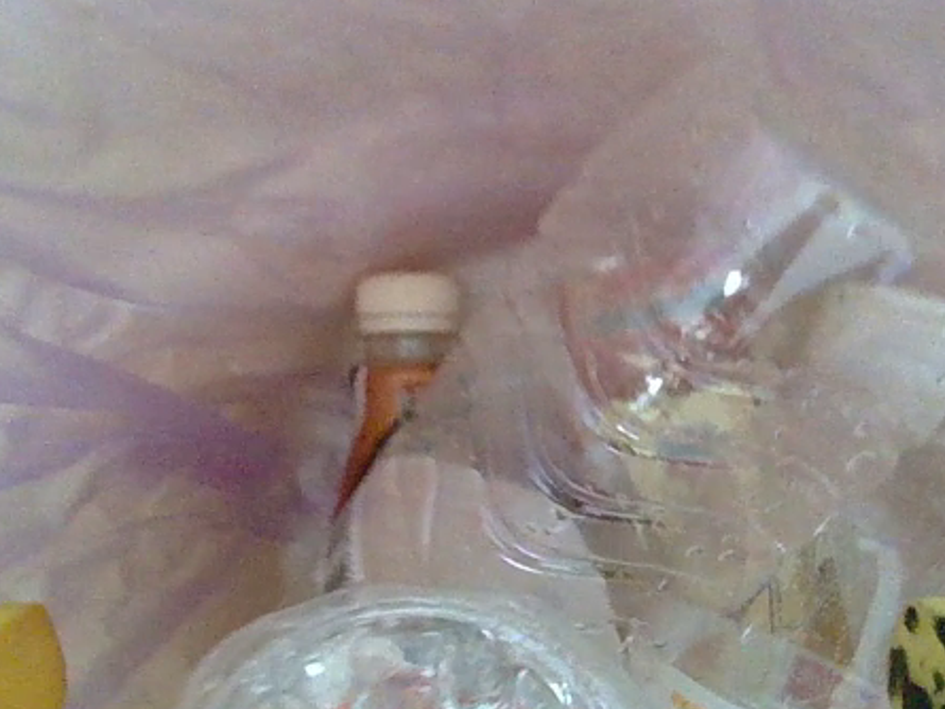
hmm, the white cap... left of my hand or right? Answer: Left!
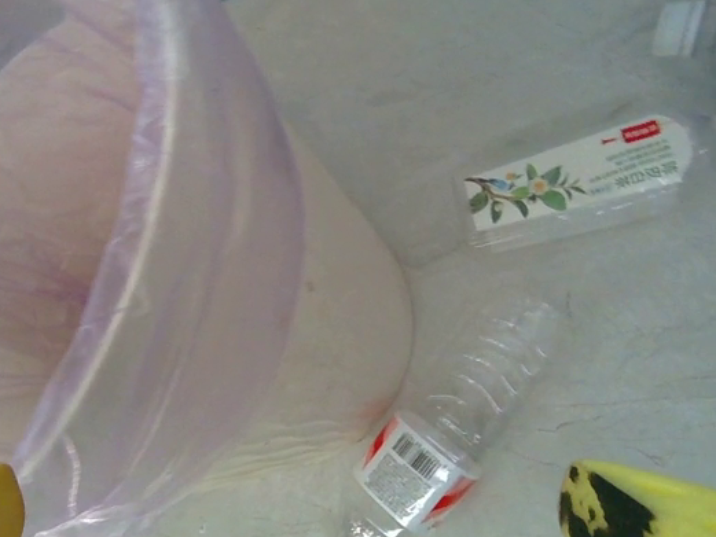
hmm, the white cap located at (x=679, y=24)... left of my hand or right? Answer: Right!
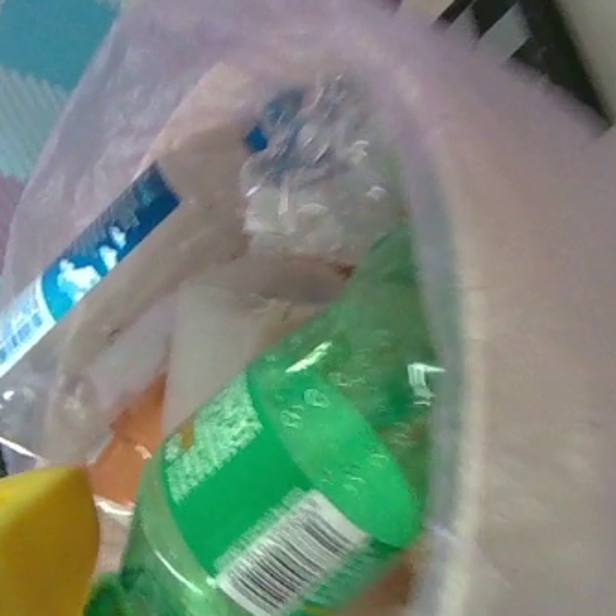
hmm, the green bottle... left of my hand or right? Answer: Left!
